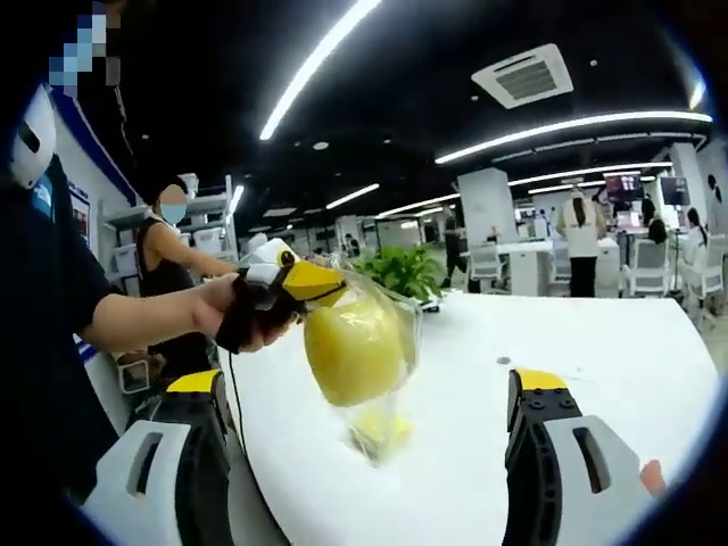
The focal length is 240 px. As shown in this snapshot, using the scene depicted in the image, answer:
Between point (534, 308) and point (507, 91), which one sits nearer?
point (534, 308)

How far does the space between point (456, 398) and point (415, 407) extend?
88mm

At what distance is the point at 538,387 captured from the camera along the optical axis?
0.069 metres

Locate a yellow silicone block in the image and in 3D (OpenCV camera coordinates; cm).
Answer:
(352, 346), at (-0.8, 4.9, 14.6)

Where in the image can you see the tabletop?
[614, 387]

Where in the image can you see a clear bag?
(381, 364)

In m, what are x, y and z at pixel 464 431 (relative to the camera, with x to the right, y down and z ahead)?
(0.173, 0.285, 0.324)

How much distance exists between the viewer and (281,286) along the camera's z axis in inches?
7.74

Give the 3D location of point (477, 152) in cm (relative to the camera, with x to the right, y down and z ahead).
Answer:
(227.4, -236.3, 411.8)

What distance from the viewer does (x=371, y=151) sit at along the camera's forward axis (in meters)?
3.794

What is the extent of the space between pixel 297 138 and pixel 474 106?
252.6cm

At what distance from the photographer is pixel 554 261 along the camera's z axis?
229.0 centimetres

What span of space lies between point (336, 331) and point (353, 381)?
0.117ft

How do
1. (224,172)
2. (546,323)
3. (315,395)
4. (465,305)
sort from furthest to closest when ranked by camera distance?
(224,172) → (465,305) → (546,323) → (315,395)

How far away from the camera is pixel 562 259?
217.2 cm

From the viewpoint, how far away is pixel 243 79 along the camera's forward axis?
1542 mm

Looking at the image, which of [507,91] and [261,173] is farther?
[261,173]

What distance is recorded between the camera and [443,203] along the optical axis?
5465 mm

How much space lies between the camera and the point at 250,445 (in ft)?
1.109

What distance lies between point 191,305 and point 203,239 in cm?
225.6
